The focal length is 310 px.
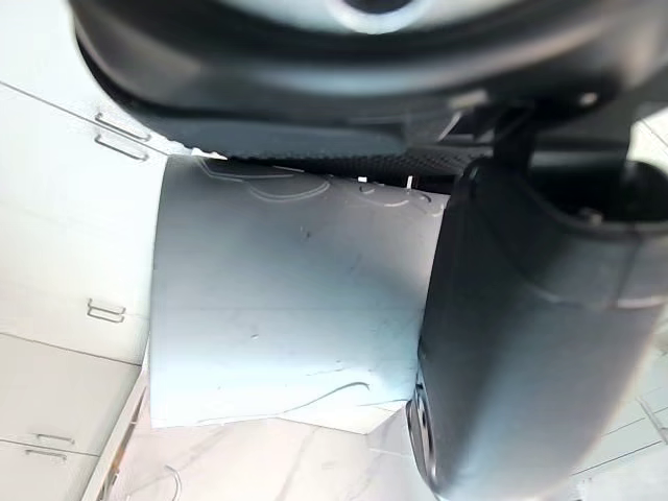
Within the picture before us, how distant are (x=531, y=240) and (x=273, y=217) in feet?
0.170

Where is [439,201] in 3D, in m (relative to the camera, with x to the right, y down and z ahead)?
(0.025, -0.017, 0.085)

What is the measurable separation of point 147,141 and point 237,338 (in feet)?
3.560

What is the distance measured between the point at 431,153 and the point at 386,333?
0.136 feet

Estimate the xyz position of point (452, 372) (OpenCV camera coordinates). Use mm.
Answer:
(20, 21, 61)

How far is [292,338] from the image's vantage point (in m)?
0.069

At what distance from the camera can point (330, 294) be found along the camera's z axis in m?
0.071

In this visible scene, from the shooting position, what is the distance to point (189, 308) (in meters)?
0.065

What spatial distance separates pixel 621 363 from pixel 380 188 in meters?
0.061

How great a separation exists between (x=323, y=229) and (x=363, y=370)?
1.36 inches

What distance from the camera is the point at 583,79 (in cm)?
4.2

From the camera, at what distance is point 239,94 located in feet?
0.156

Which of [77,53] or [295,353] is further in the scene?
[77,53]

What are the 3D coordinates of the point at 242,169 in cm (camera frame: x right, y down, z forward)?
(-2.5, -2.3, 7.5)

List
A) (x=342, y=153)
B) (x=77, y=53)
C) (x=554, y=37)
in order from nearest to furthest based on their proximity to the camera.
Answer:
(x=554, y=37) < (x=342, y=153) < (x=77, y=53)

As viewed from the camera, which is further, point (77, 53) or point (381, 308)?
point (77, 53)

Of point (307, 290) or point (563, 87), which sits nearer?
point (563, 87)

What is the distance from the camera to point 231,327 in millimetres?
67

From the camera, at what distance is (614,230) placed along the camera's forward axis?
0.038 m

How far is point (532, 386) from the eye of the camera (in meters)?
0.051

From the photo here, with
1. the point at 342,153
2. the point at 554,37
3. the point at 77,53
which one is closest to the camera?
the point at 554,37

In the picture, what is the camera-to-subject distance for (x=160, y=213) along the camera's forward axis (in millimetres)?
67
